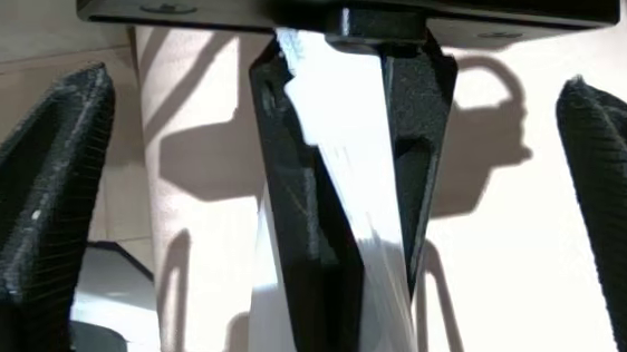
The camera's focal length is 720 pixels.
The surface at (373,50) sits 144 mm from the camera.
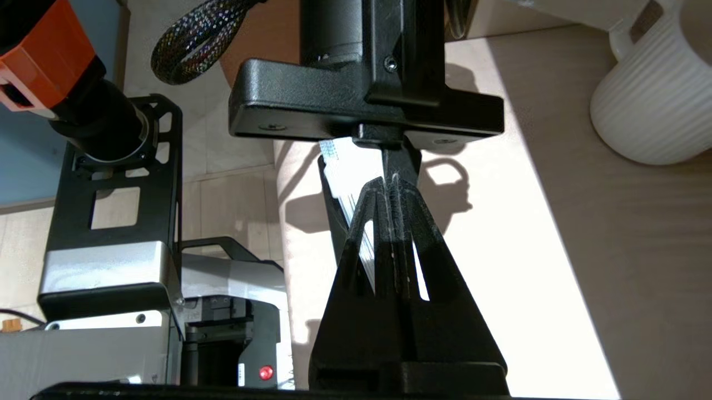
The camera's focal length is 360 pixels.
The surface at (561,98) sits 322 mm from the camera.
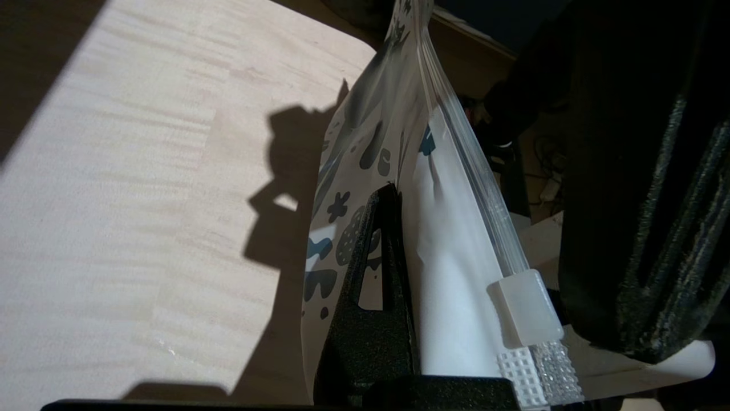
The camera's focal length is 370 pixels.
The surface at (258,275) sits 212 mm from the camera.
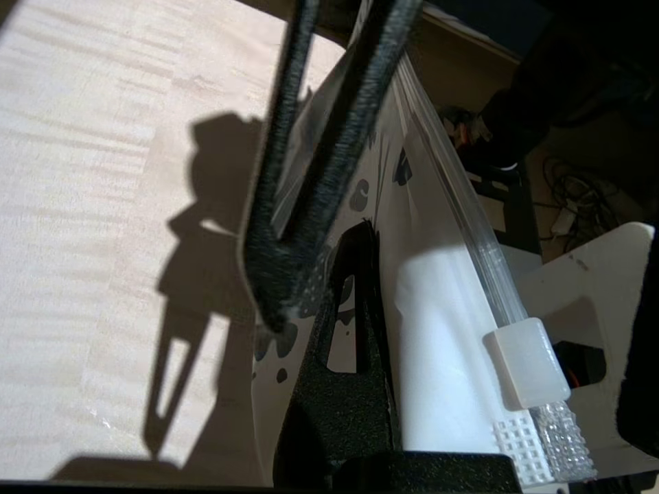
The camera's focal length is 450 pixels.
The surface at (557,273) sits 356 mm from the camera.
